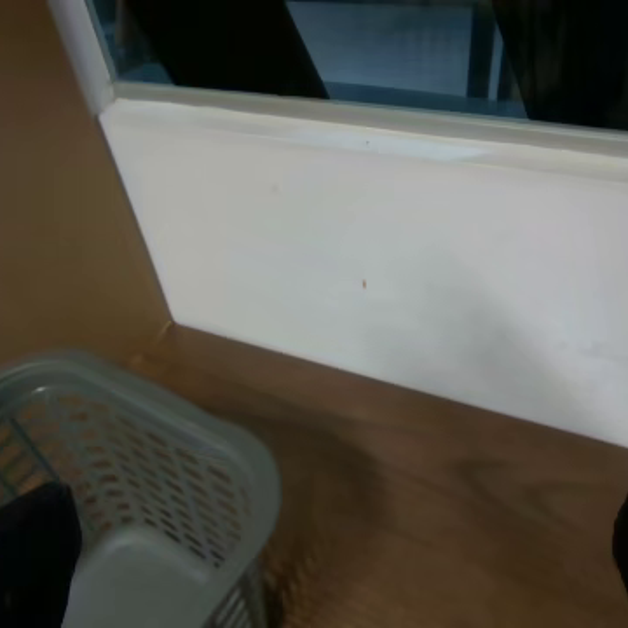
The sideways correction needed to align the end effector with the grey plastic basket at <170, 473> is 154 mm left.
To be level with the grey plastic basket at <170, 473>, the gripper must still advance 319 mm.
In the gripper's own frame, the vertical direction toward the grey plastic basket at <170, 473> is down.
